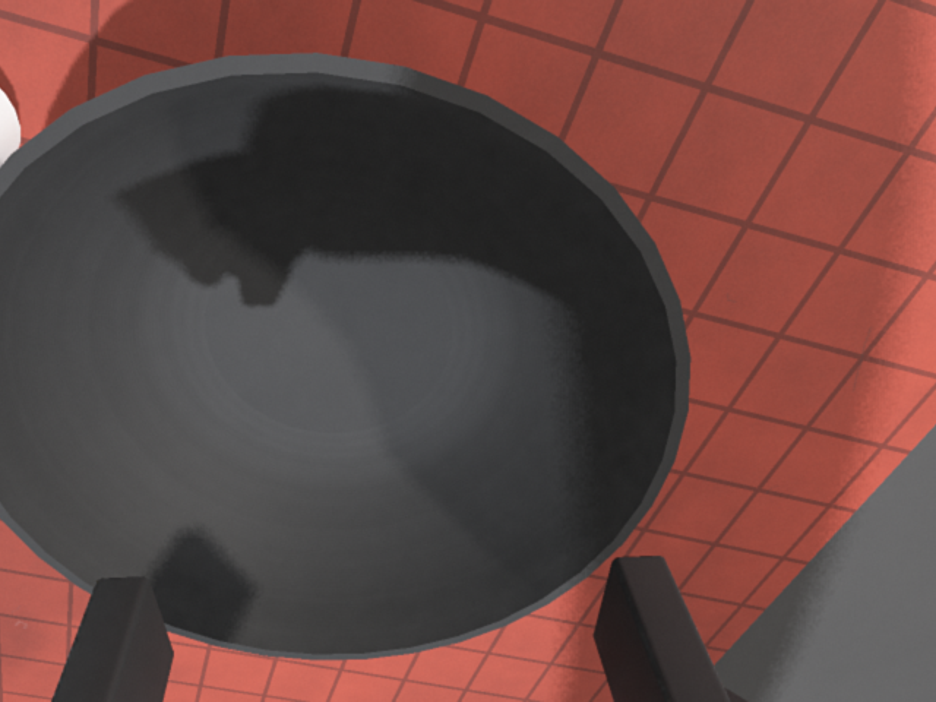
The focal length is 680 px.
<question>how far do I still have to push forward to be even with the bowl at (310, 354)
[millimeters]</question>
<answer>Around 89 millimeters</answer>
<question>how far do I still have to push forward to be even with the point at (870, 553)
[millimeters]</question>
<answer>Around 84 millimeters</answer>
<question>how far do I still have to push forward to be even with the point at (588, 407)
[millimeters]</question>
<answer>Around 61 millimeters</answer>
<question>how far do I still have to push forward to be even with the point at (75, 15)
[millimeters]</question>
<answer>Around 96 millimeters</answer>
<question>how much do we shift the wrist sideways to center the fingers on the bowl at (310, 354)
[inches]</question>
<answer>Left 0.7 inches</answer>
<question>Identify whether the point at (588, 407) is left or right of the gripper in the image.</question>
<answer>Right</answer>
